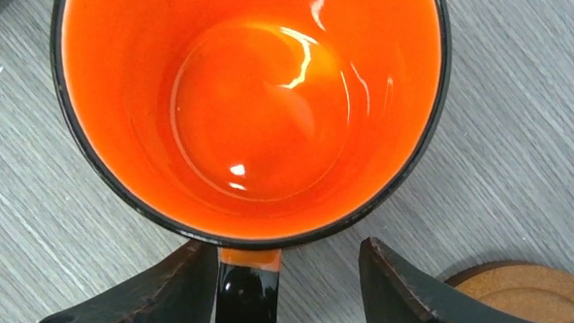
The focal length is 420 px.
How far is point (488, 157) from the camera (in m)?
0.19
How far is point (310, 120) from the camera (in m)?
0.16
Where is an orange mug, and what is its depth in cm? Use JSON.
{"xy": [250, 69], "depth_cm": 15.9}
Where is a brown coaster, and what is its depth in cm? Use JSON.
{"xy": [535, 292], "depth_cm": 18.2}
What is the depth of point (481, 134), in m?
0.19
